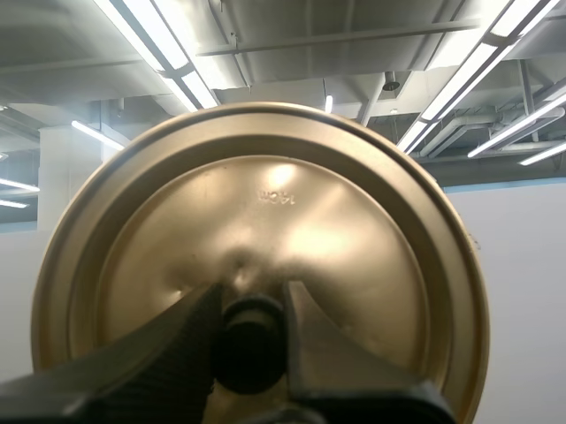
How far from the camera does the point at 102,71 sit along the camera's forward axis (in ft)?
8.000

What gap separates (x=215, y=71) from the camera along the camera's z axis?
2485mm

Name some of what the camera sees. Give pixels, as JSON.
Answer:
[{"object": "lid", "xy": [266, 203]}]

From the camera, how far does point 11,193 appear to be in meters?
4.028

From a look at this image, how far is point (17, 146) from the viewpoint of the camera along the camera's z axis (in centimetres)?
372.0

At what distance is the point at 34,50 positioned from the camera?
220.2 cm

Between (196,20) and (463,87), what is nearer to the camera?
(196,20)

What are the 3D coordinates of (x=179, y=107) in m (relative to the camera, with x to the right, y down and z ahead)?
(-1.032, -0.974, 3.209)

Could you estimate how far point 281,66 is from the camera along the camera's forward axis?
2.410 meters

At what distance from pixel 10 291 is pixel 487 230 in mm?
681

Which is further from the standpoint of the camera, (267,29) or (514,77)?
(514,77)

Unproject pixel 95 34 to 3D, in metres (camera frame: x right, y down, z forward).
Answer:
(-1.172, -1.066, 2.053)

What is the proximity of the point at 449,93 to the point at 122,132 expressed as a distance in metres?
3.254

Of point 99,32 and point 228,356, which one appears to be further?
point 99,32

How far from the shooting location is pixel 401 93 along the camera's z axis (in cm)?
376.5

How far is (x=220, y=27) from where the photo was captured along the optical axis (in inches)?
77.09

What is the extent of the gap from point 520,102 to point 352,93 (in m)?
2.046

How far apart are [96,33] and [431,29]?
1.977 m
